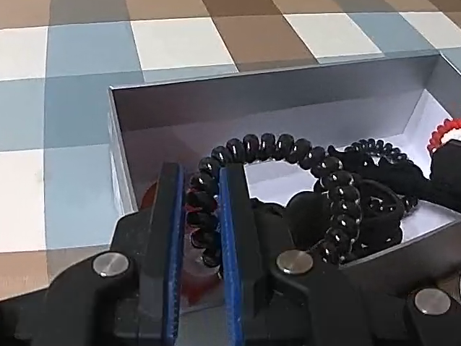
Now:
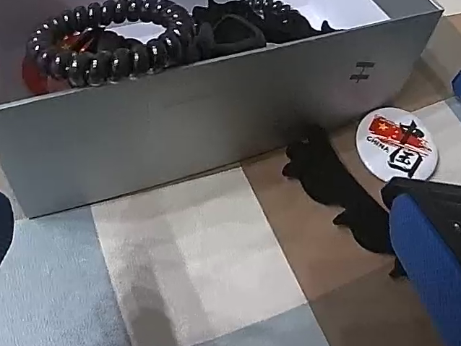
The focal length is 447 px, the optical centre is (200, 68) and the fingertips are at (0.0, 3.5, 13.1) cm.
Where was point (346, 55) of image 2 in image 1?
out of view
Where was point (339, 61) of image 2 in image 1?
out of view
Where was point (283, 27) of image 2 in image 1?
[397, 175]
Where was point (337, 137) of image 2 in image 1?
[445, 285]
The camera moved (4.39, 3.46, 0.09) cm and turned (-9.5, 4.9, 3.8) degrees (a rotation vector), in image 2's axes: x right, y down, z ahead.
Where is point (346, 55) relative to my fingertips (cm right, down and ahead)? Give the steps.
In image 1: out of view, so can't triangulate
Depth by eye ≈ 16.1 cm
Right of the camera ≈ 5.5 cm
Down from the camera ≈ -0.5 cm
Offset = (right, down, depth) - fingertips = (5.5, -0.5, 16.1) - (0.0, 3.5, 13.1) = (5.5, -4.0, 3.0) cm
Between the fingers? no
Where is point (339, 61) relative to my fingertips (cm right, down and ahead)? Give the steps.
In image 1: out of view, so can't triangulate
Depth by eye ≈ 16.3 cm
Right of the camera ≈ 5.3 cm
Down from the camera ≈ -0.3 cm
Offset = (right, down, depth) - fingertips = (5.3, -0.3, 16.3) - (0.0, 3.5, 13.1) = (5.3, -3.8, 3.2) cm
Between the fingers? no
